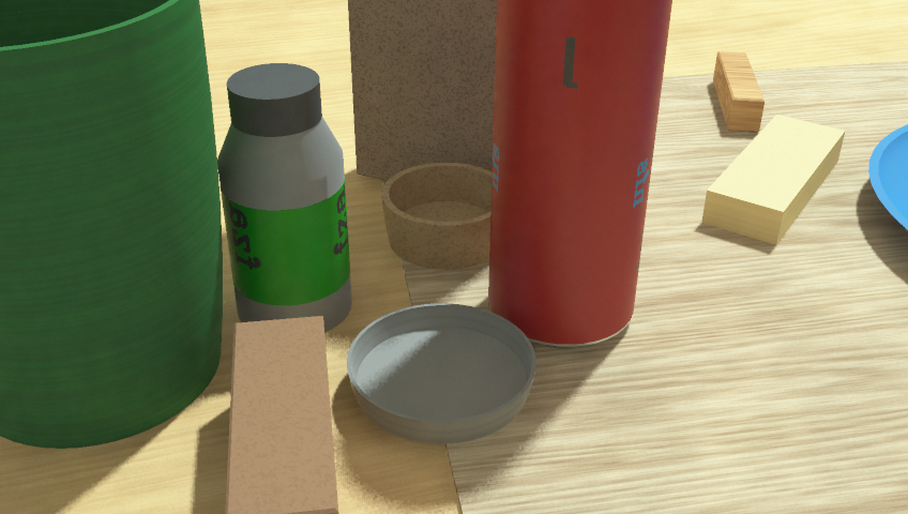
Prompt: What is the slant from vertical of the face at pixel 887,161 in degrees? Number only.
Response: 54

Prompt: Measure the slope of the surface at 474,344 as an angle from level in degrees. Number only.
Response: 0

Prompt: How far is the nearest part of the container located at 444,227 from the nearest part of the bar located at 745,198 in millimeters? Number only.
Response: 83

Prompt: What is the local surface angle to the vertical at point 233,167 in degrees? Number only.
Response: 25

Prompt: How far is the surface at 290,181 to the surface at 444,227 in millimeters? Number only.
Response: 75

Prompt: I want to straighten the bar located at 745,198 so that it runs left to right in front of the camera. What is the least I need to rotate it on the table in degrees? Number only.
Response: 57

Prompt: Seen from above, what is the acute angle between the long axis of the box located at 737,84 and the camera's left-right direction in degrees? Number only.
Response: 84

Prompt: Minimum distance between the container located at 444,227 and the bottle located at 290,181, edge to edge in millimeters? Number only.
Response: 25

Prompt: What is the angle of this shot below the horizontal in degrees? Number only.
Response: 33

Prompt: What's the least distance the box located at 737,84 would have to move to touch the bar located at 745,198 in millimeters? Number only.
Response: 12

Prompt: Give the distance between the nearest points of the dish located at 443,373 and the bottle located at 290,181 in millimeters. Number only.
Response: 21

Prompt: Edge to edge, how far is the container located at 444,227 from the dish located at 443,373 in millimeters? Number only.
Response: 37

